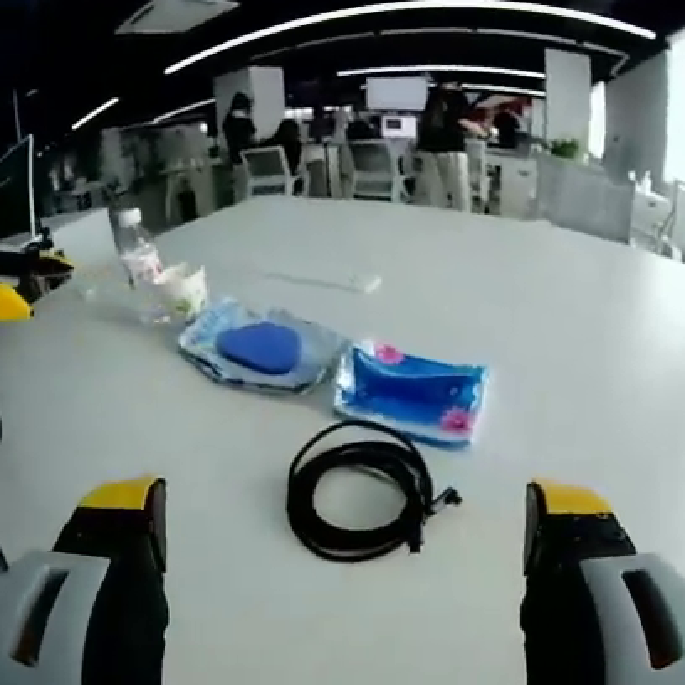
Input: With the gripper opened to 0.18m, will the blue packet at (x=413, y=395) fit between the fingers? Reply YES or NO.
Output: YES
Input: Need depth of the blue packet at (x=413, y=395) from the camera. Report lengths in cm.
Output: Approximately 32.1cm
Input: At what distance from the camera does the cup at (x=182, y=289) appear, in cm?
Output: Approximately 42.7cm
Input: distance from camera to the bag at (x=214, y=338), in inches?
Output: Approximately 16.8in
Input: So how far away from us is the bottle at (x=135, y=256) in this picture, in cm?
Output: Approximately 42.4cm
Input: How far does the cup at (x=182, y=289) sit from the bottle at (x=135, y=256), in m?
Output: Approximately 0.092m
